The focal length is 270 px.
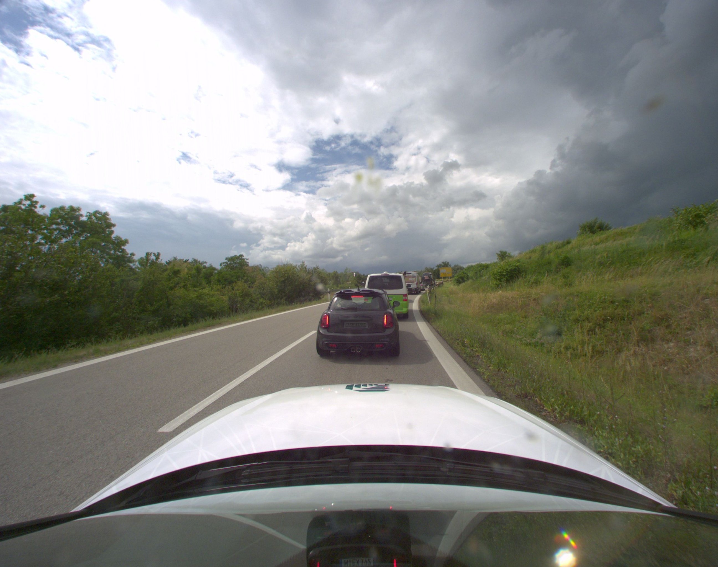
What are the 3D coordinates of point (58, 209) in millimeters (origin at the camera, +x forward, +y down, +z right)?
(15953, -4262, -18129)

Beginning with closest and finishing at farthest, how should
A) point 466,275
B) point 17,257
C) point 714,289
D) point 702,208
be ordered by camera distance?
1. point 714,289
2. point 17,257
3. point 702,208
4. point 466,275

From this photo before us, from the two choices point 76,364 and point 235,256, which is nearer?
point 76,364

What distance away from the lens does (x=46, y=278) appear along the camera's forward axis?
31.1ft

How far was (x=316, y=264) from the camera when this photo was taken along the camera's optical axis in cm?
3390

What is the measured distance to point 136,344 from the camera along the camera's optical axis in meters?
7.08

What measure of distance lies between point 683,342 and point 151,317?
63.2 ft

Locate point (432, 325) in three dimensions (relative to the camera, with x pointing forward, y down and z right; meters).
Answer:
(9.47, 1.51, 2.43)

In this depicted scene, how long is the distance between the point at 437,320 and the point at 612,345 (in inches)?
195

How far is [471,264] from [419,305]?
6137 cm

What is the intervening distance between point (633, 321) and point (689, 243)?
35.7ft

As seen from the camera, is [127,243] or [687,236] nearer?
[687,236]

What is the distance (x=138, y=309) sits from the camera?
46.4 feet

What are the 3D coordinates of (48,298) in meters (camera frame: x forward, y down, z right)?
(9.27, 0.56, -10.88)

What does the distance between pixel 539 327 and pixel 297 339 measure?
7022mm

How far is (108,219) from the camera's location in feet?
57.5

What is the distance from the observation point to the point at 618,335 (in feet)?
21.2

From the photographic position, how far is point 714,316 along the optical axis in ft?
17.1

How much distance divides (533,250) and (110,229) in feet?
140

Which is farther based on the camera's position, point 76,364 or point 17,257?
point 17,257

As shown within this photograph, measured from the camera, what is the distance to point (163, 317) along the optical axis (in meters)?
14.4

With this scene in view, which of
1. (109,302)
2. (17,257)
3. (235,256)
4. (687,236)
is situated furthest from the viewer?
(235,256)

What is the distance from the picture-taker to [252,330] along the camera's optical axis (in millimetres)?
9107
